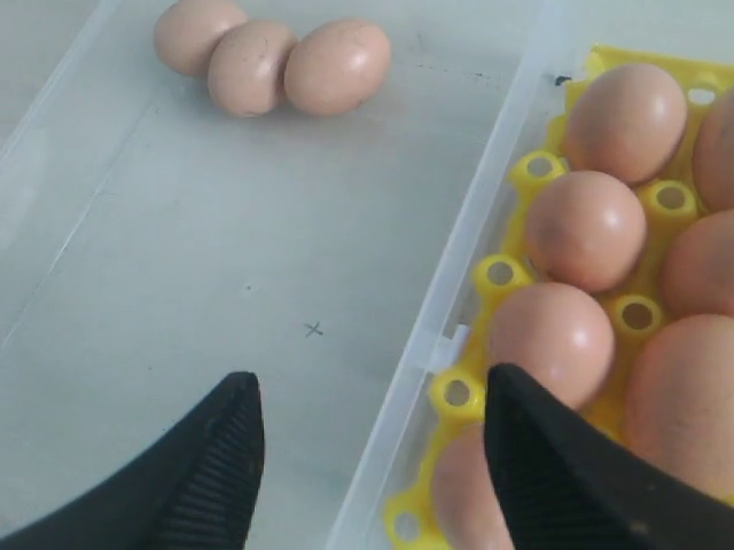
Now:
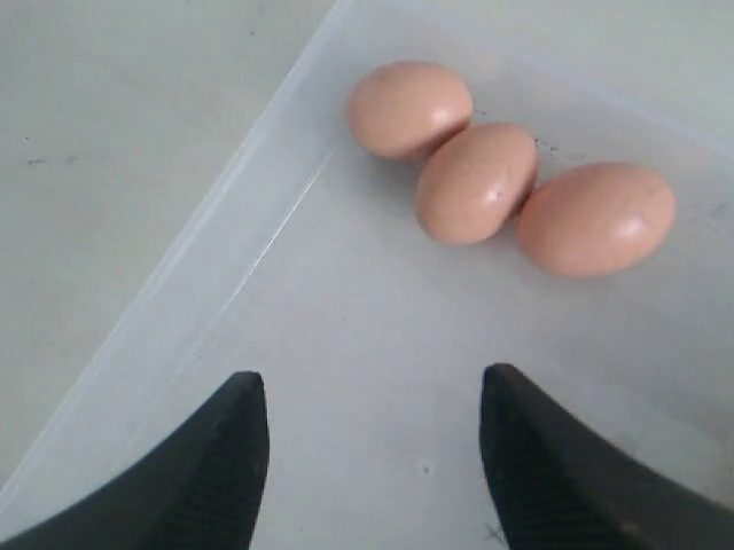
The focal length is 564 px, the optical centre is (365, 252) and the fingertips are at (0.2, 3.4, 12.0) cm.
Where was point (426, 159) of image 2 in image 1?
[211, 55]
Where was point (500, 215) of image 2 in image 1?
[270, 79]
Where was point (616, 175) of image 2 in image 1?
[343, 22]
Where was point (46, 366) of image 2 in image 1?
out of view
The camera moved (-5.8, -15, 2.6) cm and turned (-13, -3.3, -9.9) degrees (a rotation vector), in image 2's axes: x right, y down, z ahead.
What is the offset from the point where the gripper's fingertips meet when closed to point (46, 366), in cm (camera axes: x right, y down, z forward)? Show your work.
In image 1: out of view, so can't triangulate
Depth ≈ 31.4 cm
Right of the camera ≈ -17.5 cm
Down from the camera ≈ 6.3 cm
Offset = (right, down, depth) - fingertips = (-17.5, 6.3, 31.4) - (0.2, 3.4, 12.0) = (-17.7, 2.9, 19.4) cm
Between the fingers? no
